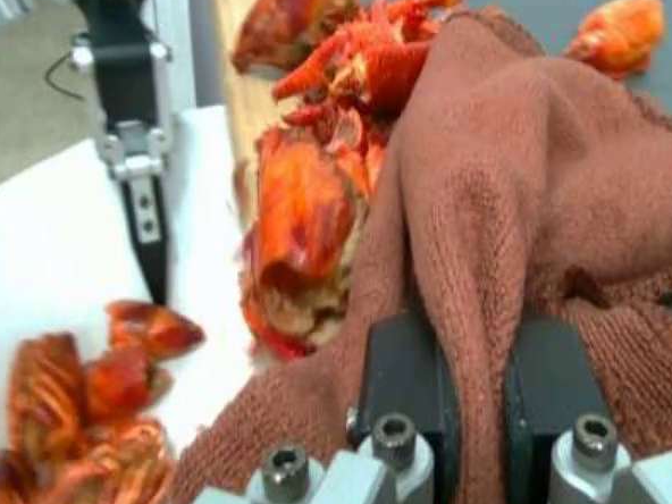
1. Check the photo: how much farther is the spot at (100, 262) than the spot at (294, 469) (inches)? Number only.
9.4
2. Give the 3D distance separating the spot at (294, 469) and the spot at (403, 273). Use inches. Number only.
1.9
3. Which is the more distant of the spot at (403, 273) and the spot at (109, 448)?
spot at (109, 448)
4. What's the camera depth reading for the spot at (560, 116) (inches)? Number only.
5.5
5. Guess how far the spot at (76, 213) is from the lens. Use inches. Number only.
12.4
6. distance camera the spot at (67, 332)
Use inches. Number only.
12.4
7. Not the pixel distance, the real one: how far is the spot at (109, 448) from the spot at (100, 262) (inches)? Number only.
3.3
